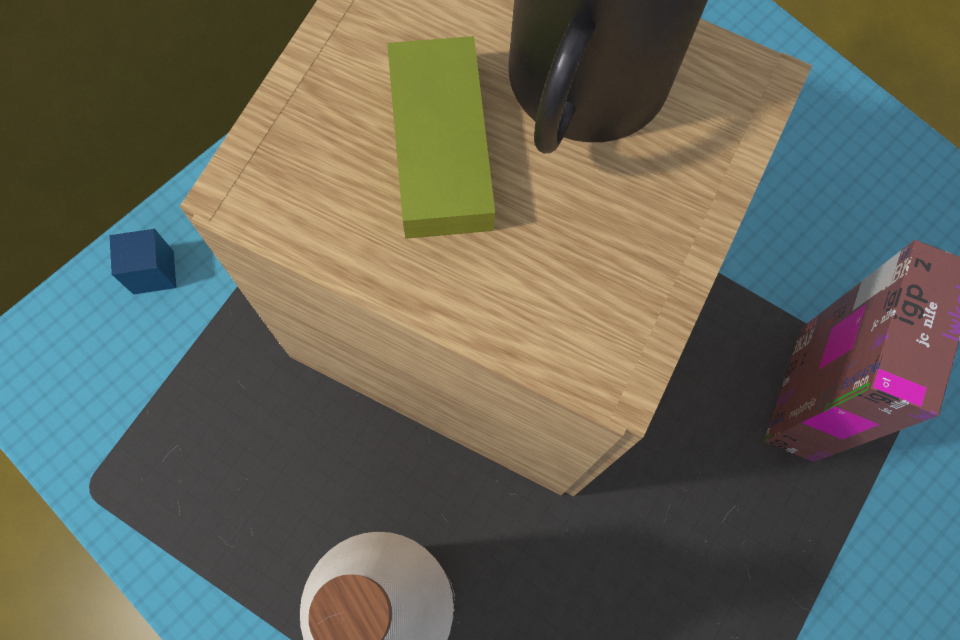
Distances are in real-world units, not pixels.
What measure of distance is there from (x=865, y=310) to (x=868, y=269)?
0.170 m

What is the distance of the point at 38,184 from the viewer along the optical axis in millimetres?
917

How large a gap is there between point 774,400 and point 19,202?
2.499 ft

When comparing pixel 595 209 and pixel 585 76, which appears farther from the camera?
pixel 595 209

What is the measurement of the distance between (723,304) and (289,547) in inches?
14.66

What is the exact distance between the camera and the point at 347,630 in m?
0.329

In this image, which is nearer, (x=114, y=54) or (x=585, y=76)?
(x=585, y=76)

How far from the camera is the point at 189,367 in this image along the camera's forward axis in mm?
665

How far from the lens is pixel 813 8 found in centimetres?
177.7

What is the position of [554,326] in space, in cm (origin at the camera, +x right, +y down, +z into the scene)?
(3.5, 0.3, 41.2)

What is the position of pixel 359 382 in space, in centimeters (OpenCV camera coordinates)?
(-8.4, 4.4, 62.0)

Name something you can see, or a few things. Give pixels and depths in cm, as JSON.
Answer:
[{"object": "block", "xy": [142, 261], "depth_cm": 64.1}]

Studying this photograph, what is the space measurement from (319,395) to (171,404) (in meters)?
0.109

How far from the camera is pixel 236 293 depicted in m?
0.683

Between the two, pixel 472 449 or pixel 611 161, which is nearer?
pixel 611 161

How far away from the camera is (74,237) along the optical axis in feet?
3.369

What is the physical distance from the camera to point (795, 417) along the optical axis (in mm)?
603

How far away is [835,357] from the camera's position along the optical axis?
0.570 m
